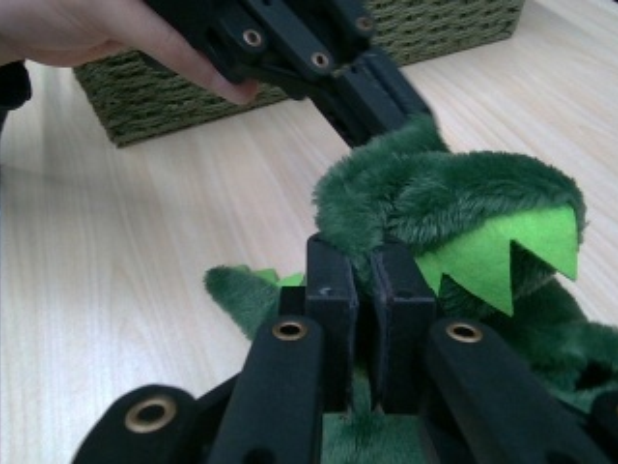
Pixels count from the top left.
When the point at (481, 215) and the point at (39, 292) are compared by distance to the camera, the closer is the point at (481, 215).
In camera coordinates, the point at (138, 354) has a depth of 229 millimetres.
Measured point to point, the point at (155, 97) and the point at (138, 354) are 187 millimetres apart.
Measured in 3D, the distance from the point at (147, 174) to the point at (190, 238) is 74 millimetres.
